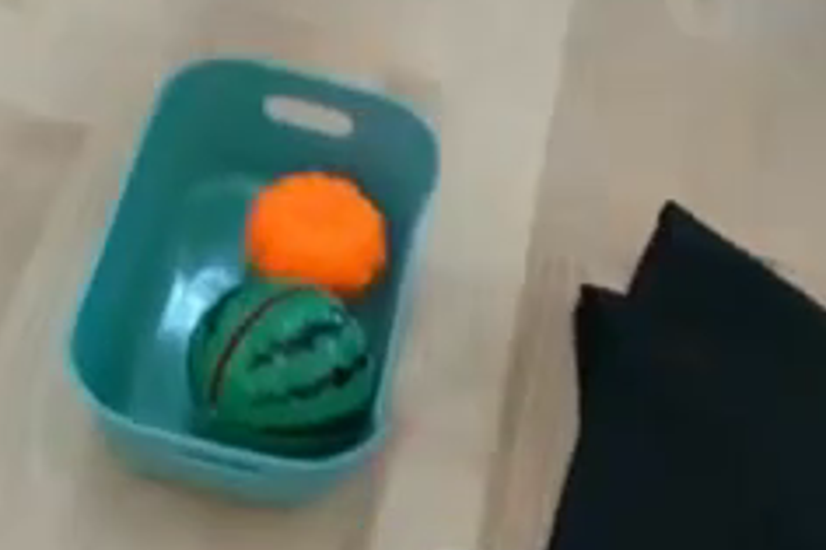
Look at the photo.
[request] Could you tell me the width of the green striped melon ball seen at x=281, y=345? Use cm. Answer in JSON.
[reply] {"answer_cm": 6.1}
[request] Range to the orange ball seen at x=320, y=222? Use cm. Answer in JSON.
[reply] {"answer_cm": 41.5}
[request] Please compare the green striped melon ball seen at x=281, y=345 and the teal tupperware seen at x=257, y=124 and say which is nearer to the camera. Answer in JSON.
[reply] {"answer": "green striped melon ball"}
